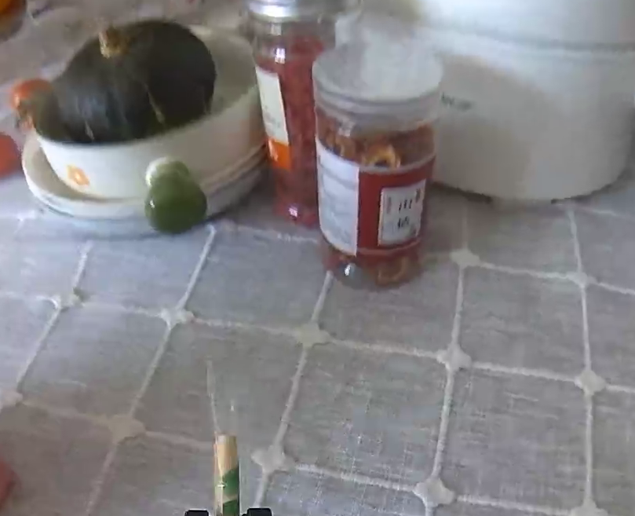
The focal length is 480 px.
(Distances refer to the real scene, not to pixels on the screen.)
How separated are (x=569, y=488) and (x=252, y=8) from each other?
271 mm

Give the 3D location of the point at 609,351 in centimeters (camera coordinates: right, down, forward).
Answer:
(16.1, 4.3, 28.4)

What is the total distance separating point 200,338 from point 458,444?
14.3 centimetres

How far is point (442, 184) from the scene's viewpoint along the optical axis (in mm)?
366

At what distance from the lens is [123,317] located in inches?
12.16

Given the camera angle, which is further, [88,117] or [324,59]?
[88,117]

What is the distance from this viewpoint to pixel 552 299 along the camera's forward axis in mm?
311

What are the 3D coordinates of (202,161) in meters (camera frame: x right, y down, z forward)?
(-0.064, -0.057, 0.325)

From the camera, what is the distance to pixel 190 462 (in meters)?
0.25

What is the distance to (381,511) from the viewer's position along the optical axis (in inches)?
8.97

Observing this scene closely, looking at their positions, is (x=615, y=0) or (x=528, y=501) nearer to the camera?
(x=528, y=501)

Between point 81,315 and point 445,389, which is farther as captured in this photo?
point 81,315

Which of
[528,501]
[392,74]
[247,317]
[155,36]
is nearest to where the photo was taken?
[528,501]

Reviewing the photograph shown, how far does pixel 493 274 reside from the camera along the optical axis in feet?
1.07

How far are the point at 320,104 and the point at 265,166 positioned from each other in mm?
116

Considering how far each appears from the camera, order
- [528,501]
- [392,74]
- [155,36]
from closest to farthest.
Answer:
[528,501] < [392,74] < [155,36]

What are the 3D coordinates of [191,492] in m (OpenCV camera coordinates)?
(-0.055, 0.103, 0.235)

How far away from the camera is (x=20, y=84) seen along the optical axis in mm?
418

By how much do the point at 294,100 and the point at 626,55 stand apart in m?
0.20

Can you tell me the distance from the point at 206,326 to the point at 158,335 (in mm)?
26

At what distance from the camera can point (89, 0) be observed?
50.1cm

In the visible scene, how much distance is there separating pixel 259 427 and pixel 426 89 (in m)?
0.17

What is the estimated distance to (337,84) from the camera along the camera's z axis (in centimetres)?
24.9
